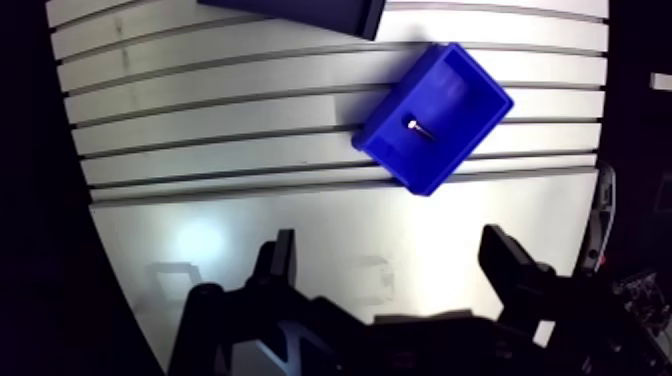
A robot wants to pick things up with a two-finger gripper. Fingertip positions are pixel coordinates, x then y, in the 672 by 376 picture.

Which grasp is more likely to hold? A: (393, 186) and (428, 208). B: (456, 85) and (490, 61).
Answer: B

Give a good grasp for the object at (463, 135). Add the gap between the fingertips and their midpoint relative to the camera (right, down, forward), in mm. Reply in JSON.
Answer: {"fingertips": [[389, 85], [412, 105]], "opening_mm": 35, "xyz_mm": [89, -108, 415]}

